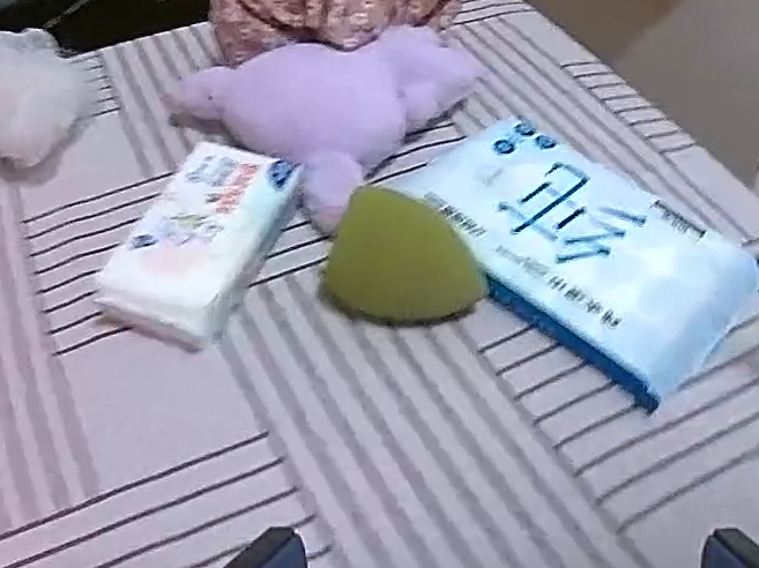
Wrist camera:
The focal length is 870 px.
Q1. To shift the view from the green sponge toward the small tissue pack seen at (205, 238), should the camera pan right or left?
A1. Left

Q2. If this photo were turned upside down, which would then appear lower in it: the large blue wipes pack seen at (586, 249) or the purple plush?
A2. The purple plush

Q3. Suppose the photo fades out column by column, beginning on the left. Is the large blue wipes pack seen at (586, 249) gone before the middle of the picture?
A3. No

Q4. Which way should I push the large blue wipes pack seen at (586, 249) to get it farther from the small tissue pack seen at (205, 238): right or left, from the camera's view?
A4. Right

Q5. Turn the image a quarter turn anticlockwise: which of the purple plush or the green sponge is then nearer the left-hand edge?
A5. The purple plush

